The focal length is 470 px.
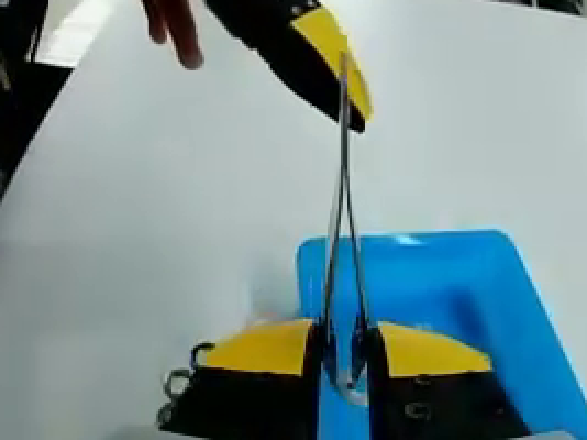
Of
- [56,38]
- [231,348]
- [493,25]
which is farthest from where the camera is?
[56,38]

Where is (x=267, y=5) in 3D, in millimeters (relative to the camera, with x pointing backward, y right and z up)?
(-159, -11, 79)

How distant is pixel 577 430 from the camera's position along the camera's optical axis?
0.174 metres

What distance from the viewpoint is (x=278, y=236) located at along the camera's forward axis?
309 millimetres

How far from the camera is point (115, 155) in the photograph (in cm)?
34.6

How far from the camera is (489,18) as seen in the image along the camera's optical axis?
62.9cm

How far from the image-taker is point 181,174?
0.339 meters

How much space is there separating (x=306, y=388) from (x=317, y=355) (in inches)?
0.77

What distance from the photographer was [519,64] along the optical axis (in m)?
0.524

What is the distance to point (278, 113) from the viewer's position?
15.86 inches

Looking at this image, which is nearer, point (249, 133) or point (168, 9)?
point (168, 9)

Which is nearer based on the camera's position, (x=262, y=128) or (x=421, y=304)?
(x=421, y=304)

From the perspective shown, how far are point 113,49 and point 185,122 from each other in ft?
0.534

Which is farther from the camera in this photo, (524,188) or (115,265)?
(524,188)

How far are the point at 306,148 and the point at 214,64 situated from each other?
15.5 cm

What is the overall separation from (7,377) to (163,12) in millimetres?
219

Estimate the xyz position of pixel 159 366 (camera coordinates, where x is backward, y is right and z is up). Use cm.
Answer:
(-23.8, -7.3, -8.1)

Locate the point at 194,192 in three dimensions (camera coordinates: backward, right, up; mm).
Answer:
(-328, -71, 18)

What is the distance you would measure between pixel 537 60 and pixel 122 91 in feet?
1.702

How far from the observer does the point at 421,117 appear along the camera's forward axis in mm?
419

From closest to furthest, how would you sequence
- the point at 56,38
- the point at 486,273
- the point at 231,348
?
the point at 231,348
the point at 486,273
the point at 56,38

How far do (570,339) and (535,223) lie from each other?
0.353 feet

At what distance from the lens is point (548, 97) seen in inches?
18.48
